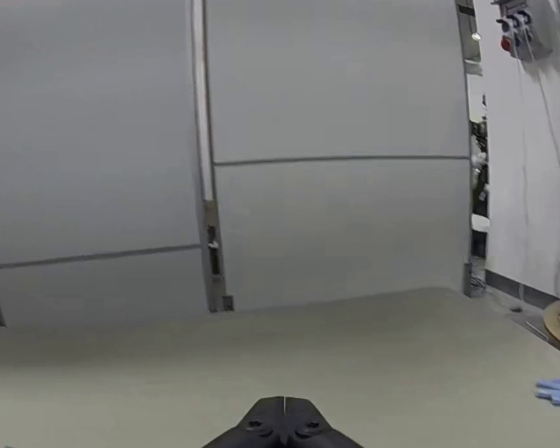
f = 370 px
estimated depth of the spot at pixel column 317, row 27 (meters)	1.379
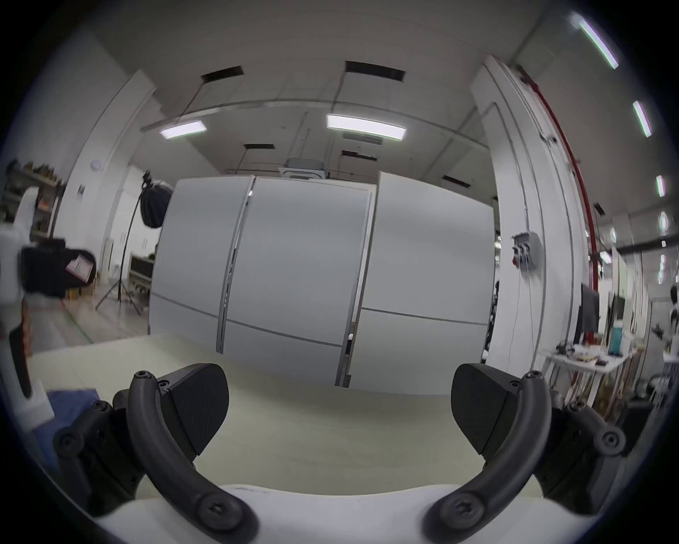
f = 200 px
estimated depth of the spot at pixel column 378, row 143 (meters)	5.354
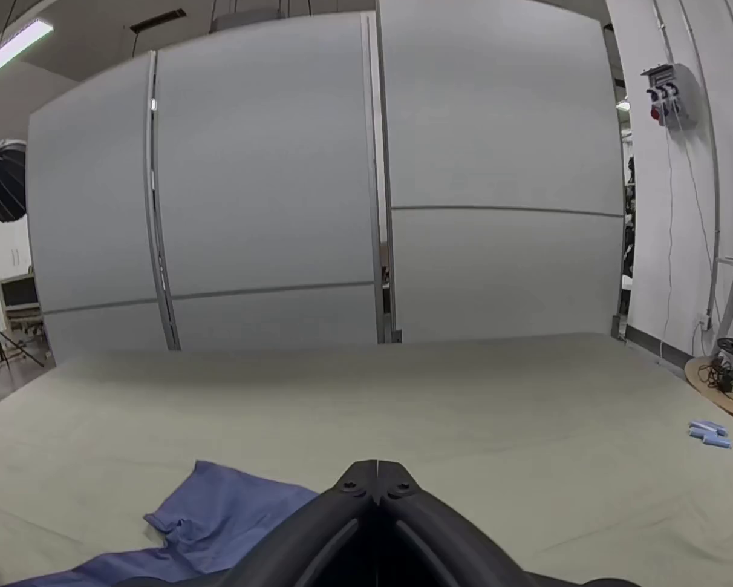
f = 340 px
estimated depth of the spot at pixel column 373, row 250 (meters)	1.410
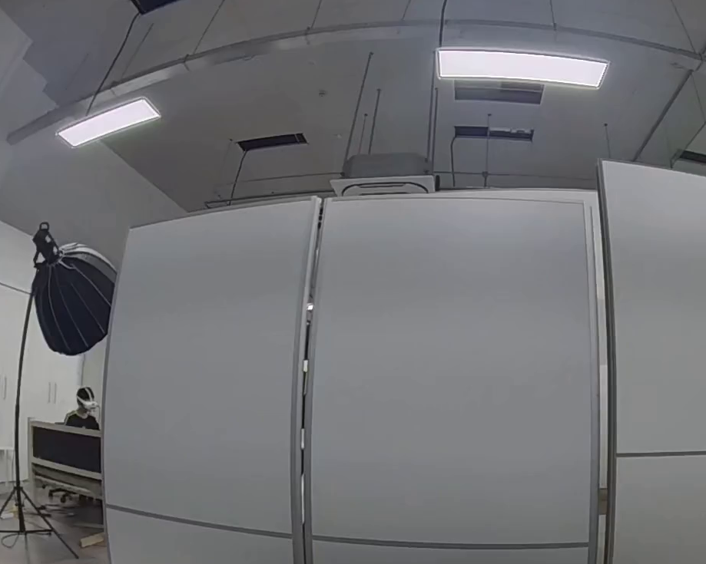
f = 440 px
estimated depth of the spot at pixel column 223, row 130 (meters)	7.202
